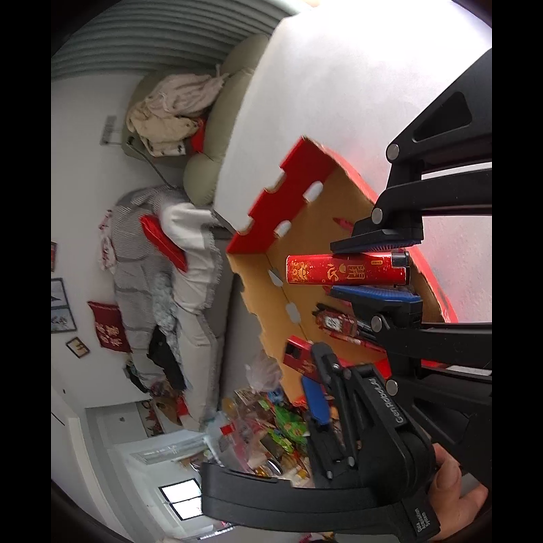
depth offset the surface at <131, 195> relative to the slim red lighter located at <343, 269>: 1.16 metres
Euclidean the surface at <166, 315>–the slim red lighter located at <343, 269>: 1.69 metres
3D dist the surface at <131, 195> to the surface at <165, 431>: 4.13 metres
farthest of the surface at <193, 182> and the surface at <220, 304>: The surface at <220, 304>
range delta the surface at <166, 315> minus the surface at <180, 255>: 0.39 metres
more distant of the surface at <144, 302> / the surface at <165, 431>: The surface at <165, 431>
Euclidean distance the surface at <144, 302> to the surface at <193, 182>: 1.27 metres
